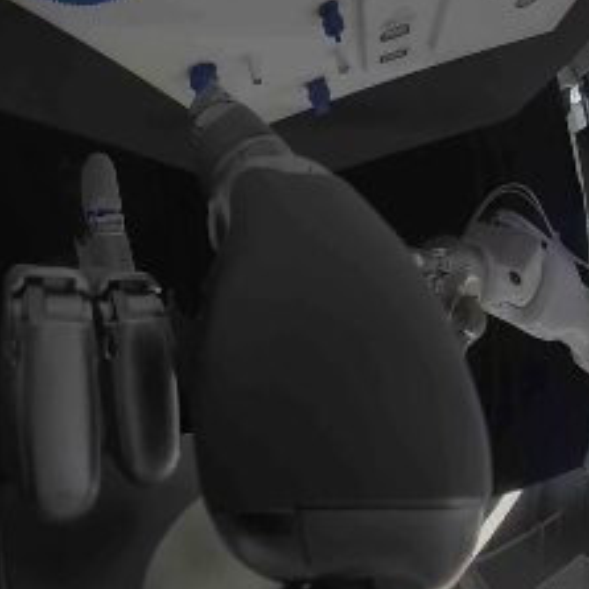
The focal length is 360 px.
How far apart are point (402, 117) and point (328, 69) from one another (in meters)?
0.245

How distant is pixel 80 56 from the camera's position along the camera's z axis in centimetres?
17.5

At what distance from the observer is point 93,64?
7.36 inches

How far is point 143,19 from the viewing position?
0.162 m

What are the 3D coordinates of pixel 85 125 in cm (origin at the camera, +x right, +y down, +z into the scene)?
(-18.0, -12.0, 25.9)

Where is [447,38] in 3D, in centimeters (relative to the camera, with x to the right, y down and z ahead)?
(14.9, -17.1, 27.9)

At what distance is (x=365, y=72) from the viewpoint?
0.307 m

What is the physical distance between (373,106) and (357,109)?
0.88 inches

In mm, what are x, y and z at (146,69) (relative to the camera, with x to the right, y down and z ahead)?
(-98, -127, 211)

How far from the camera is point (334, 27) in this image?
0.207 metres

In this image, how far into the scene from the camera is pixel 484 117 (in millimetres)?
610

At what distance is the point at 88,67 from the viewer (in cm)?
18.8

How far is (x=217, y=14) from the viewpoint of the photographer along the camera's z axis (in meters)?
0.182

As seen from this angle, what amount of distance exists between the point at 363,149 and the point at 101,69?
1.662ft

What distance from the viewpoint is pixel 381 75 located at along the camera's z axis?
1.117 ft
